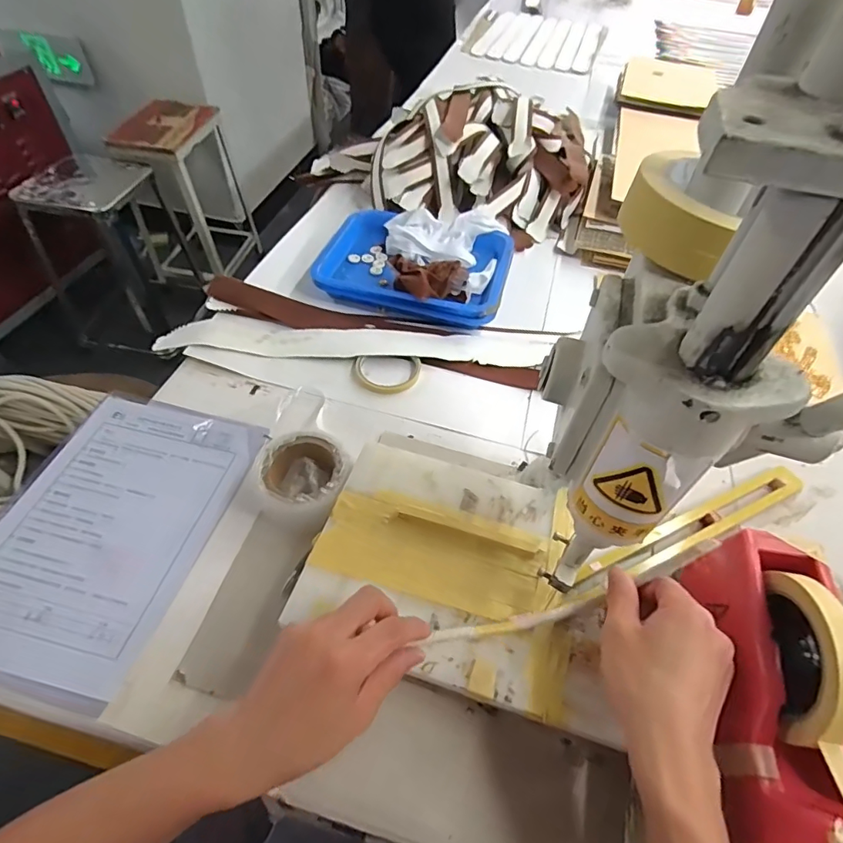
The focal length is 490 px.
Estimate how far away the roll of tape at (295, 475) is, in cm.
53.1
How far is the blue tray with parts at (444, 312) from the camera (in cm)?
78.2
